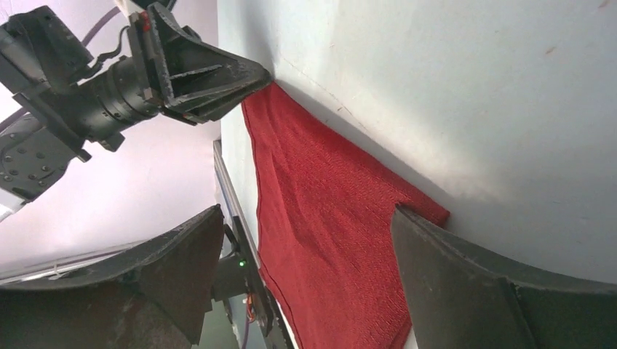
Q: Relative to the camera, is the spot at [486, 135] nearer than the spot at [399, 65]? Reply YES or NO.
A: YES
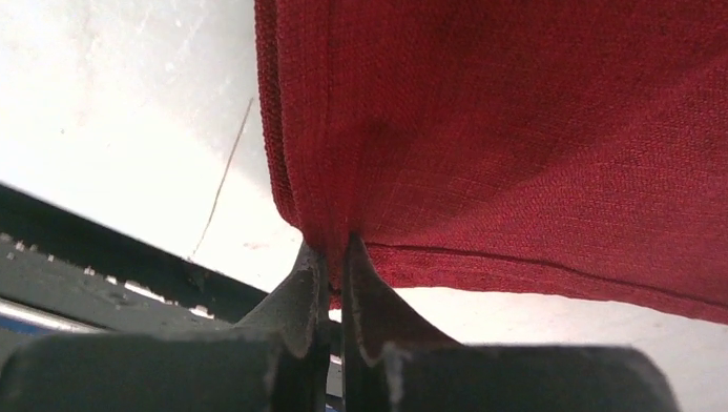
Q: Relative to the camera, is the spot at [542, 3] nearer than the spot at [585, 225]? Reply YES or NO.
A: YES
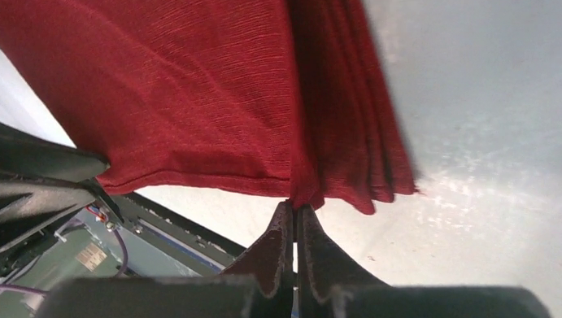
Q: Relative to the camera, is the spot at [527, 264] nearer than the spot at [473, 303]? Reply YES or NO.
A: NO
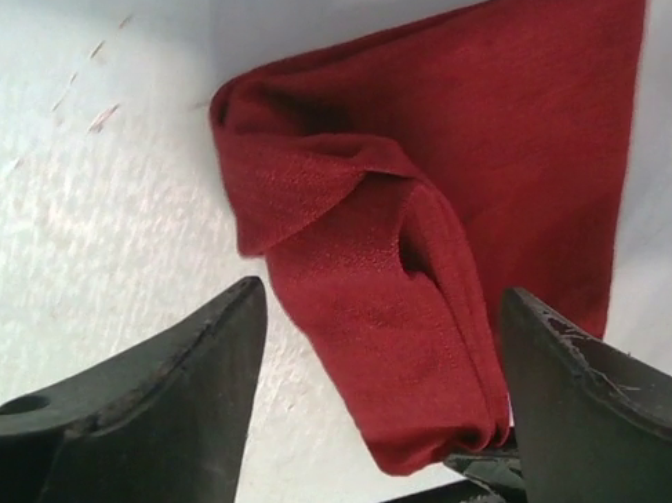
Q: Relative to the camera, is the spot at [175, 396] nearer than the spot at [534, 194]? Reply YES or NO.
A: YES
